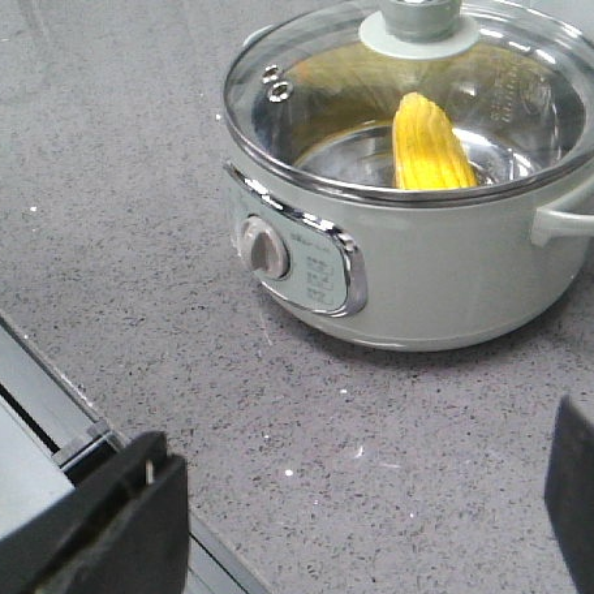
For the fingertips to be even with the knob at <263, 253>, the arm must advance 261 millimetres.
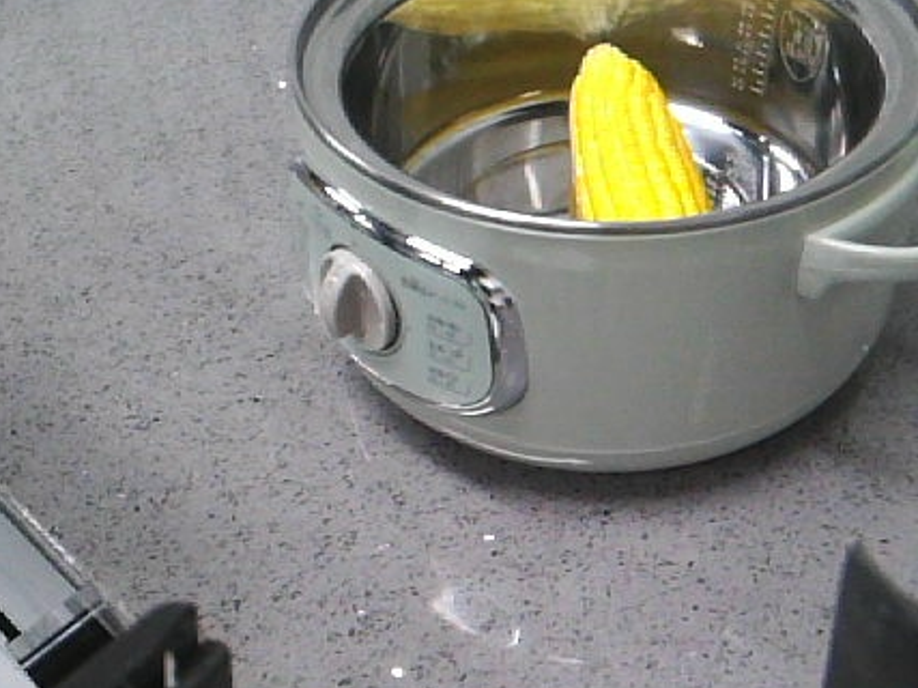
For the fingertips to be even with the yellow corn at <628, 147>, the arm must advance 325 millimetres.
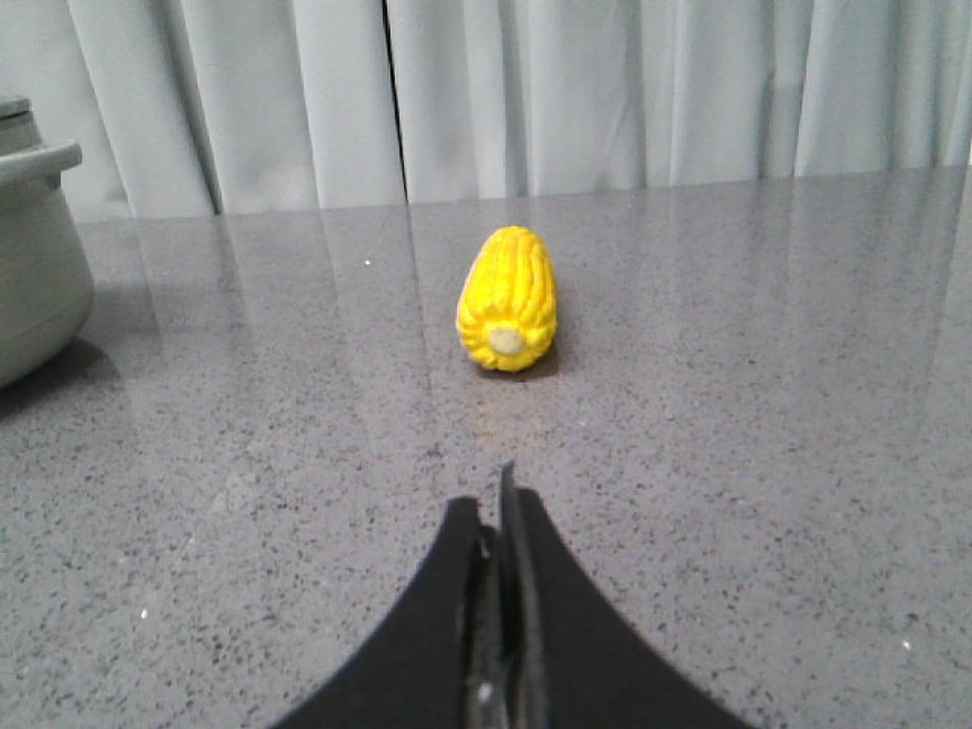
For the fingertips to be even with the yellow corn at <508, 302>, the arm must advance 247 millimetres.
